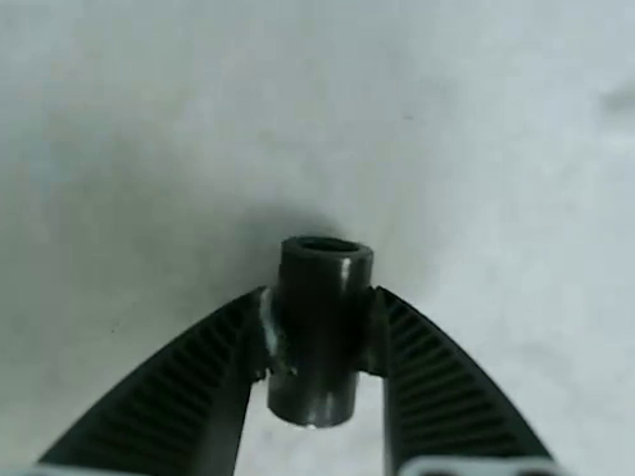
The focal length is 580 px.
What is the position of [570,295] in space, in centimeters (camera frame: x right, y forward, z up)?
(6.4, 15.0, -1.5)

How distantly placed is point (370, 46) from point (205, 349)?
3.05 inches

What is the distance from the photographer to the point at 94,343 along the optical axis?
0.490 ft

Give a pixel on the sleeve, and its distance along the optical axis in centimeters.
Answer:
[321, 340], 12.5 centimeters

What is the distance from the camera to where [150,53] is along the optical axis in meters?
0.133

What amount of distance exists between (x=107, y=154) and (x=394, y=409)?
0.090 meters

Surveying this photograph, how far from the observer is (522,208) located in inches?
5.67

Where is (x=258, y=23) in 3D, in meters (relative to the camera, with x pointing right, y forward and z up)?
(-0.014, 0.133, 0.050)

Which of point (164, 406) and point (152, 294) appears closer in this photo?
point (164, 406)

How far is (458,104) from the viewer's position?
137mm

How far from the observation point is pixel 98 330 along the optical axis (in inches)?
5.85

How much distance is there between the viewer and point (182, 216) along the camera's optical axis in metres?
0.143

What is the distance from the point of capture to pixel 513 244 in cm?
14.6

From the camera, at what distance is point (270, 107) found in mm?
138

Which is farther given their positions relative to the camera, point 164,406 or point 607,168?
point 607,168

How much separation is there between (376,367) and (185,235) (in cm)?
5.9
